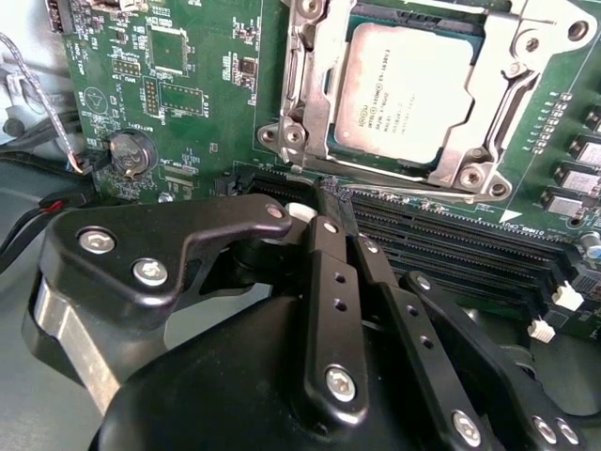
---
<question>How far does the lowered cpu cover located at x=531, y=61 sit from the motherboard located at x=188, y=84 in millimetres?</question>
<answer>Approximately 125 millimetres.</answer>
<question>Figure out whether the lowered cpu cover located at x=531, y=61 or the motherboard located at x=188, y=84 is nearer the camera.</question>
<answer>The lowered cpu cover.</answer>
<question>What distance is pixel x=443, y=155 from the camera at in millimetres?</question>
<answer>Approximately 135 millimetres.</answer>
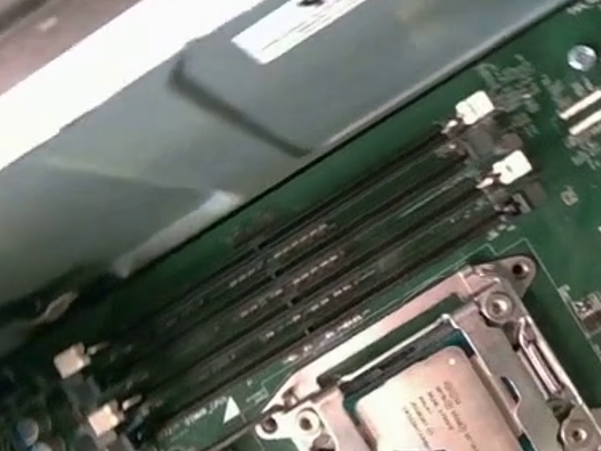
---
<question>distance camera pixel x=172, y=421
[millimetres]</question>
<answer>Approximately 210 millimetres.</answer>
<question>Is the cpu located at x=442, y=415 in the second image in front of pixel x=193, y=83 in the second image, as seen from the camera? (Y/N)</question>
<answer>N.</answer>
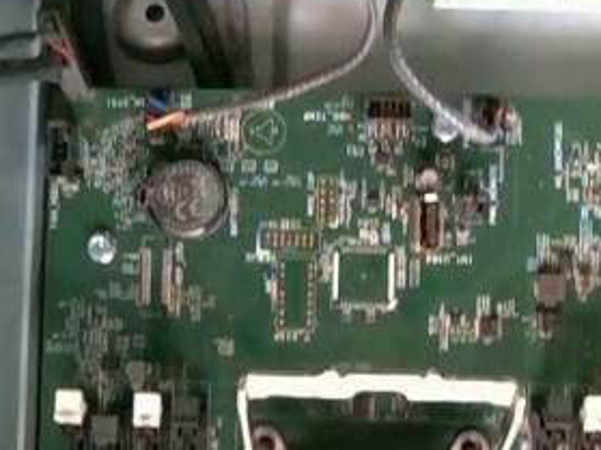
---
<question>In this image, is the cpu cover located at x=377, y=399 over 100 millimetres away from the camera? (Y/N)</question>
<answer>Y.</answer>
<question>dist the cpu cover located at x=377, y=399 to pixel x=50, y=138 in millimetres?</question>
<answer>Approximately 114 millimetres.</answer>
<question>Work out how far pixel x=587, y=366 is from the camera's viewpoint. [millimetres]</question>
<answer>Approximately 235 millimetres.</answer>
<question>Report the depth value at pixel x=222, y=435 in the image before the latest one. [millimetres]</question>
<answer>Approximately 208 millimetres.</answer>
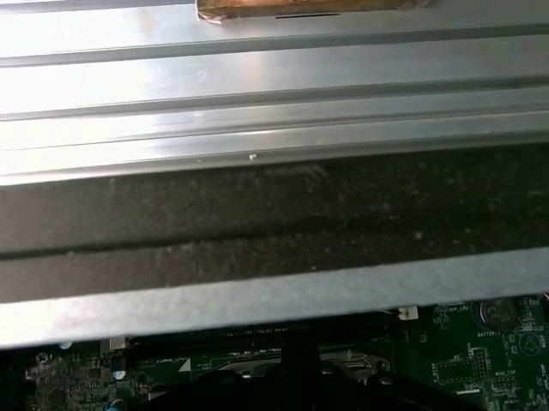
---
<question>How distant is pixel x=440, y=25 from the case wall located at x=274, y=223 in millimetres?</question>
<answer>Approximately 260 millimetres.</answer>
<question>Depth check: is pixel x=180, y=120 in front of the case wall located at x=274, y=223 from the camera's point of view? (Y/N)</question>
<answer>N.</answer>
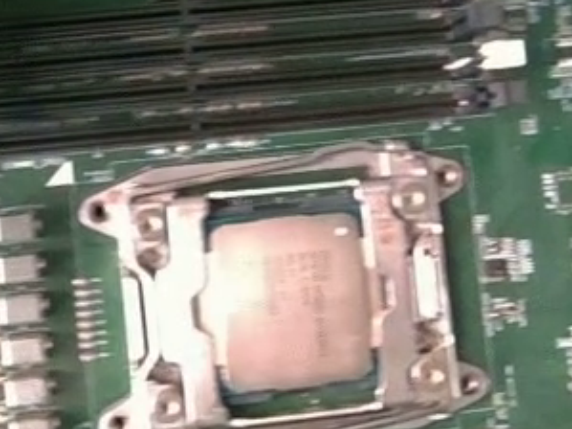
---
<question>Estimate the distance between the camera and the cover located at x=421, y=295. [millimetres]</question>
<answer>Approximately 205 millimetres.</answer>
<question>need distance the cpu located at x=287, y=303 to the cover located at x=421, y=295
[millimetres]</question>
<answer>Approximately 36 millimetres.</answer>
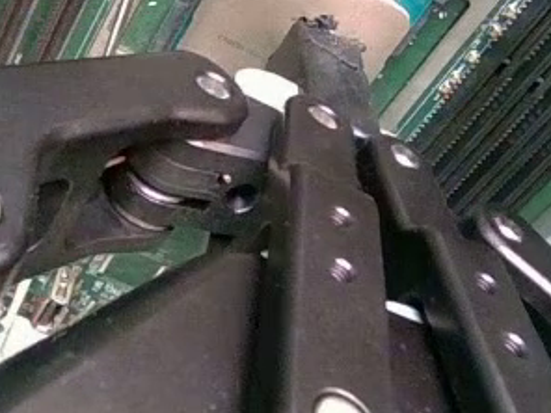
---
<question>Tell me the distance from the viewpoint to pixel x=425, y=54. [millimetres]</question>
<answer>Approximately 174 millimetres.</answer>
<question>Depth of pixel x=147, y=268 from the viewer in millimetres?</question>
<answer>Approximately 222 millimetres.</answer>
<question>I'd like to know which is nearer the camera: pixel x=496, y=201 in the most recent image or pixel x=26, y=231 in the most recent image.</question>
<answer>Pixel x=26, y=231 in the most recent image.</answer>
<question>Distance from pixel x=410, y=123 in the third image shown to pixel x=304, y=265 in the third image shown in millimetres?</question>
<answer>Approximately 49 millimetres.</answer>
